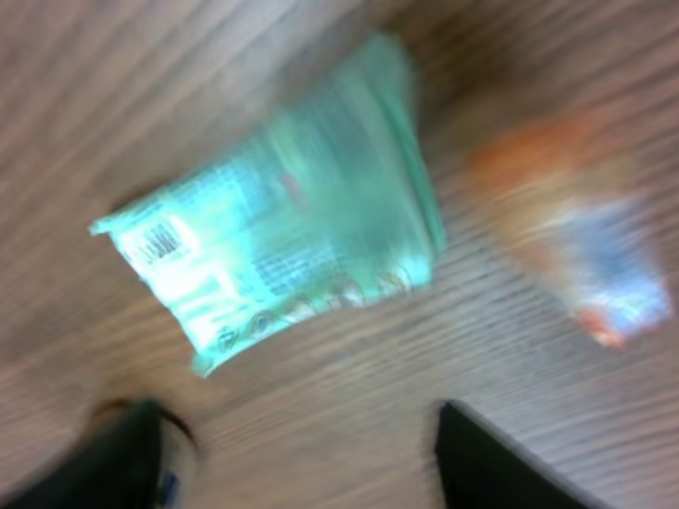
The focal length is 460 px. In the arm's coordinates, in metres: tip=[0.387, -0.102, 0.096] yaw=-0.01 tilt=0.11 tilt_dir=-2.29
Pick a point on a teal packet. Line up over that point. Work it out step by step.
Teal packet: at (293, 235)
Spot straight below the gripper: (319, 242)
Gap right in the picture ≈ -0.010 m
Gap up in the picture ≈ 0.003 m
Picture right, in the arm's axes = (cos(yaw), sin(yaw)) = (cos(-0.01), sin(-0.01)) = (1.000, -0.010)
Picture up, in the arm's axes = (-sin(yaw), cos(yaw)) = (0.010, 1.000)
Move = gap right × picture right + gap up × picture up = -0.010 × (1.000, -0.010) + 0.003 × (0.010, 1.000) = (-0.010, 0.003) m
New position = tip + move = (0.387, -0.102) + (-0.010, 0.003) = (0.377, -0.099) m
Length of the move = √((-0.010)² + 0.003²) = 0.010 m
Lined up already (within 0.02 m)? 0.010 < 0.02, so yes
